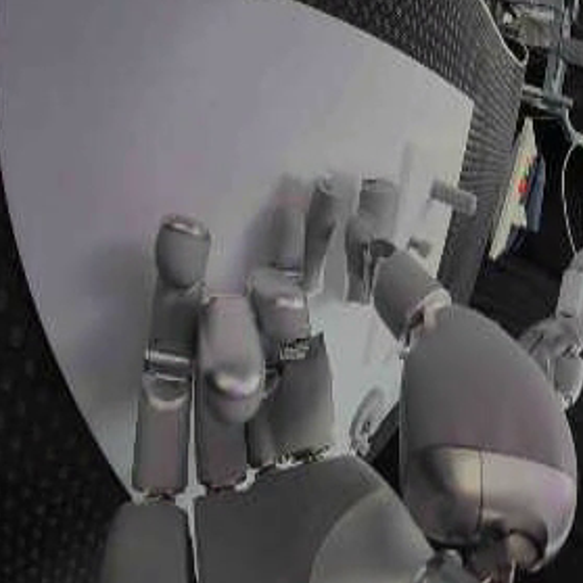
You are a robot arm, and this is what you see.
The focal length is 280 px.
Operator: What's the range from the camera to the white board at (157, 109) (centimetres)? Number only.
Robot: 8.6
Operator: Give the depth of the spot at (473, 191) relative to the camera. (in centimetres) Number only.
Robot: 35.2
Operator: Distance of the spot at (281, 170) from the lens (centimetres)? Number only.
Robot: 12.8
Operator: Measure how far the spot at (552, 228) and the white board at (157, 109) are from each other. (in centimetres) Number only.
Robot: 250.5
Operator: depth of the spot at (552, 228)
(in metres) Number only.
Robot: 1.521
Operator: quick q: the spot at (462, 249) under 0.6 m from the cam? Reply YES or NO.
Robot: YES
